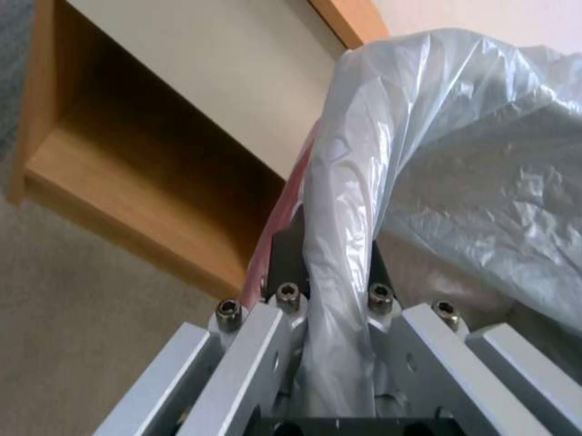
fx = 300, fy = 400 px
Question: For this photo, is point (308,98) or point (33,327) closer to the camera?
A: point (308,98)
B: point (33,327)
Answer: A: point (308,98)

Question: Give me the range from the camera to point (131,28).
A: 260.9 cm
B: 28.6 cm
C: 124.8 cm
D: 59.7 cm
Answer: B: 28.6 cm

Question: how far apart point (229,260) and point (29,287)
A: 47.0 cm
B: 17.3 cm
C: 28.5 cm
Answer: C: 28.5 cm

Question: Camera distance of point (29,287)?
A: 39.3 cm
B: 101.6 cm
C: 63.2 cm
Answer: A: 39.3 cm

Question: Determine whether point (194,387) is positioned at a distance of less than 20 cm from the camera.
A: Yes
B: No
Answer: A: Yes

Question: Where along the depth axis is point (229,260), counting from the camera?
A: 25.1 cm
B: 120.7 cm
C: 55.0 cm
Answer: C: 55.0 cm

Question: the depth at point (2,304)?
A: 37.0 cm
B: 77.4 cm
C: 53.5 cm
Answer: A: 37.0 cm

